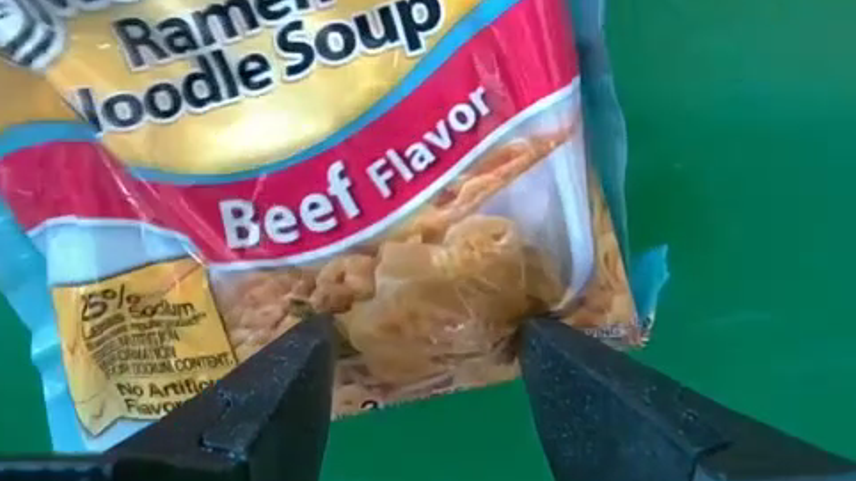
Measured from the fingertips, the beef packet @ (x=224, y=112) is 5.5 cm away.
